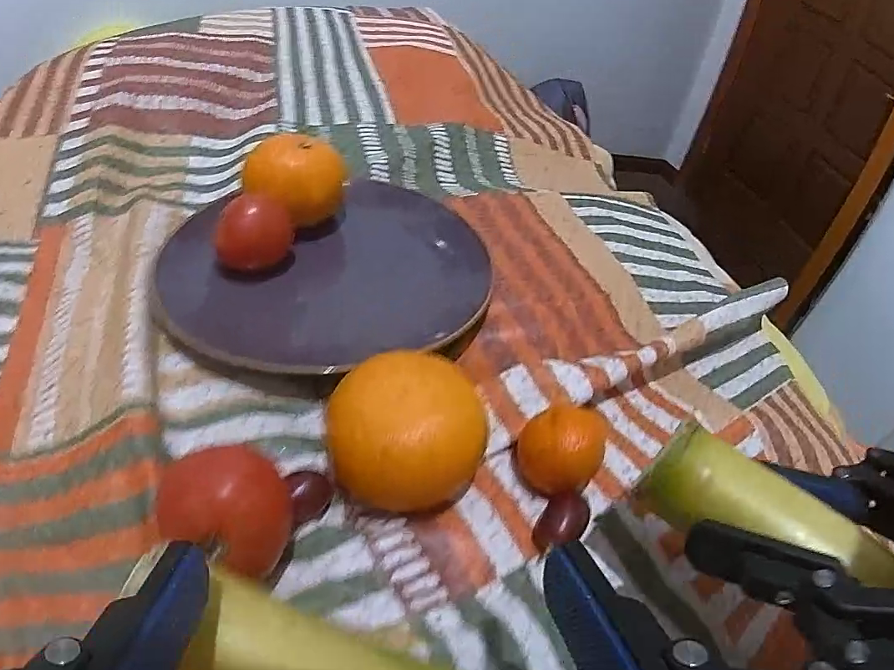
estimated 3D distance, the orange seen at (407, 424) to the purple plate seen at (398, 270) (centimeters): 14.0
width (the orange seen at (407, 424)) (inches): 2.3
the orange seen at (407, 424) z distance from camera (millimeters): 177
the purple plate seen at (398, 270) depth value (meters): 0.288
